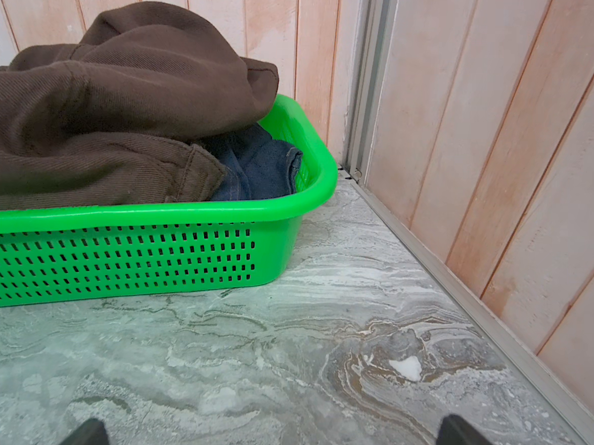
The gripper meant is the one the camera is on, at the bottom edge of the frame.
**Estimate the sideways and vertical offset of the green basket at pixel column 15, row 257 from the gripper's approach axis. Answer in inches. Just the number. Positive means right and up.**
-7, -1

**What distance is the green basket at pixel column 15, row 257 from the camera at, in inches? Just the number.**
9

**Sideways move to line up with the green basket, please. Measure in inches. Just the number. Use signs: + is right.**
-7

